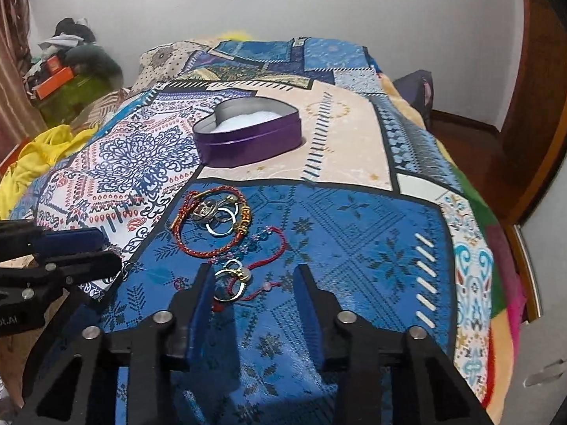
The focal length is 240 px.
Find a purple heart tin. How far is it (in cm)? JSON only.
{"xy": [249, 138], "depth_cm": 19.6}
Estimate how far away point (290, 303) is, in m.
0.121
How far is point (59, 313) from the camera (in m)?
0.114
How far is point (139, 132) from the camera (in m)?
0.290
